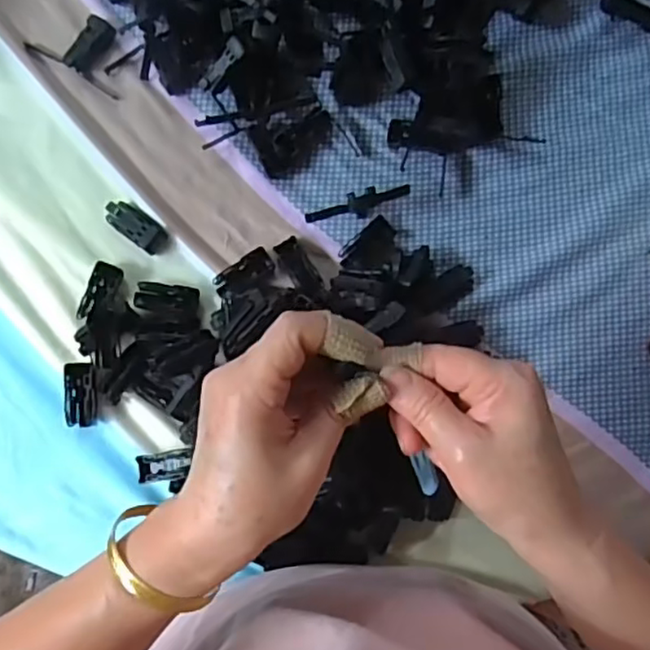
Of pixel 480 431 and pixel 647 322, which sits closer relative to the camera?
pixel 480 431

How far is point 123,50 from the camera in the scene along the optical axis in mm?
517

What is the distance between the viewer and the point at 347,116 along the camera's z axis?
52.1cm

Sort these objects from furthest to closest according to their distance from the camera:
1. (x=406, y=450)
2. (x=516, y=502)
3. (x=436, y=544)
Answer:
(x=436, y=544) > (x=406, y=450) > (x=516, y=502)

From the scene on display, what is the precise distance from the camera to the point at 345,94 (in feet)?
1.71

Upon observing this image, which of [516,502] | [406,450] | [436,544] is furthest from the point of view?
[436,544]

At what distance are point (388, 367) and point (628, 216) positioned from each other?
1.080 feet

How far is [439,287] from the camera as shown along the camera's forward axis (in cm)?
49.7

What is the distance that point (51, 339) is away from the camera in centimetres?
49.4

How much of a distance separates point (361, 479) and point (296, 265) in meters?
0.17

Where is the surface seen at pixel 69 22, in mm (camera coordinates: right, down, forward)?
(-205, -243, 520)

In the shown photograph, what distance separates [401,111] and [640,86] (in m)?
0.20

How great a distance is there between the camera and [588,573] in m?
0.27

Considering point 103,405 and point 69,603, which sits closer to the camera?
point 69,603

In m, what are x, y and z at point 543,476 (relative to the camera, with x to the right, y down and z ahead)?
(0.091, 0.063, 0.270)

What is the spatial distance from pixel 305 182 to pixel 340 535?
271 millimetres

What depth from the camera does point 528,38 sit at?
20.91 inches

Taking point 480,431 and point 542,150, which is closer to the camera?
point 480,431

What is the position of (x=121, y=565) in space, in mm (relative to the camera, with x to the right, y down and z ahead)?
(-89, 105, 284)

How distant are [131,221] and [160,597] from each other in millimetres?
303

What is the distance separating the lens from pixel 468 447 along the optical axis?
27.3 centimetres

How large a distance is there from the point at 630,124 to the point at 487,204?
13.9 centimetres

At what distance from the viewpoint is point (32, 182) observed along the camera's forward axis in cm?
50.6
